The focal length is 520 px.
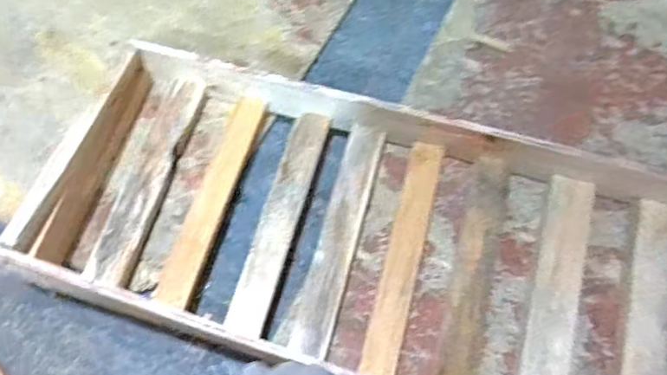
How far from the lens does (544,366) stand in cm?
50.8

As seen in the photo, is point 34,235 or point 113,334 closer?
point 34,235

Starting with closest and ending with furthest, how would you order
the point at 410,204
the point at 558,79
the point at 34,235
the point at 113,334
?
the point at 34,235 < the point at 113,334 < the point at 410,204 < the point at 558,79

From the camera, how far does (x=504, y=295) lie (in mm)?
553

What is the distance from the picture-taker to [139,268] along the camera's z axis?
533mm

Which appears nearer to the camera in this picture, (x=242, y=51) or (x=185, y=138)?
(x=185, y=138)

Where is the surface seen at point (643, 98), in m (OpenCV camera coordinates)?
(0.363, -0.102, 0.703)

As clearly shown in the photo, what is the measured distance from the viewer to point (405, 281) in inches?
21.04

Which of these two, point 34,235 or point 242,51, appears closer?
point 34,235

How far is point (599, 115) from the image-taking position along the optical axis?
2.225ft

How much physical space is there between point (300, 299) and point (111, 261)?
0.200 m

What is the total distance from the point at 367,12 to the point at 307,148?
0.259 meters

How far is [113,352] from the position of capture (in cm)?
50.1

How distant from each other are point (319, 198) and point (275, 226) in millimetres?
78

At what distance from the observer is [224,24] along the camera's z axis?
0.692m

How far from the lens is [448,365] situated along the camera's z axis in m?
0.505

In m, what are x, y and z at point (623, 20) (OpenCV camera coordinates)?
(0.368, -0.212, 0.771)

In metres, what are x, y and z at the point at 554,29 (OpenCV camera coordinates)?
(0.279, -0.200, 0.753)

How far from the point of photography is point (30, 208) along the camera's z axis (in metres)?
0.452

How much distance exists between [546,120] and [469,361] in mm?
315

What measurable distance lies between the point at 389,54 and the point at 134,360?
49.5 cm

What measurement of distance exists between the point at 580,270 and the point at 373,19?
16.22 inches

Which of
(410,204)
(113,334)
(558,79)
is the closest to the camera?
(113,334)
